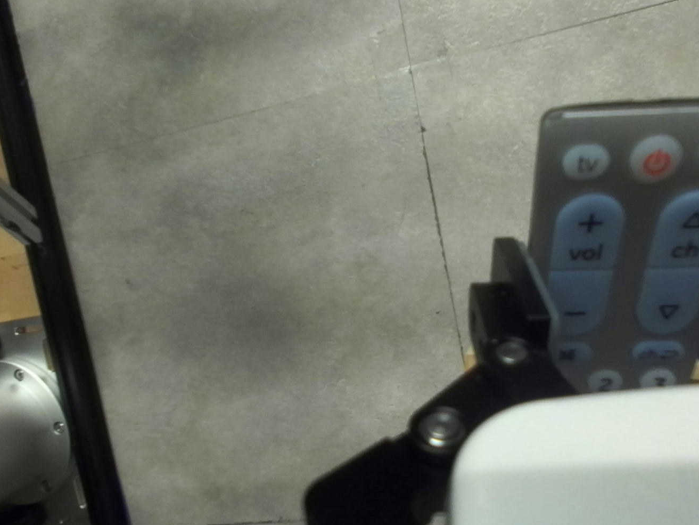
(1) Looking at this photo, is the remote control at <635, 286> or the spot at pixel <513, 211> farther from where the picture was taken?
Solution: The spot at pixel <513, 211>.
(2) Length of the straight line joining the spot at pixel <343, 91> and the remote control at <635, 286>, in cm?
Solution: 29.5 centimetres.
(3) The spot at pixel <425, 437> nearer to the lens than the spot at pixel <146, 8>? Write 1 for yes and 0 for no.
Solution: 1
(4) What's the depth of the spot at pixel <385, 98> in this frame, in cm?
Solution: 38.2 centimetres.
(5) Estimate depth: the spot at pixel <343, 91>. Use cm.
Solution: 39.1 centimetres.
(6) distance from the spot at pixel <146, 8> to the spot at pixel <299, 120>, in cm?
Solution: 14.5 centimetres.
